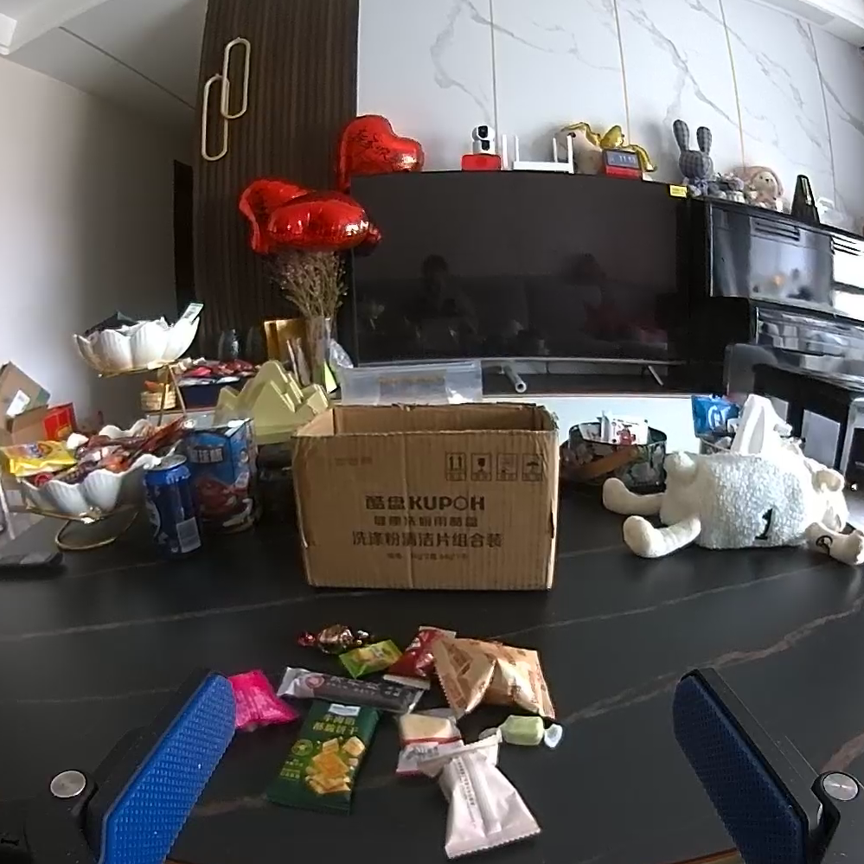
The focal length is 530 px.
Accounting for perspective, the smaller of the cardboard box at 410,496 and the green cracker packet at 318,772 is the green cracker packet.
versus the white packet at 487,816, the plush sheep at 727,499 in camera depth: farther
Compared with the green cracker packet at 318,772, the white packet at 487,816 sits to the right in the photo.
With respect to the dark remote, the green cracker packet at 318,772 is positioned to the right in the frame.
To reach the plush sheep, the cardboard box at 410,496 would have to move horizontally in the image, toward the right.
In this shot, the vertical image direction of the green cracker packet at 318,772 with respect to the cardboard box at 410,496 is down.
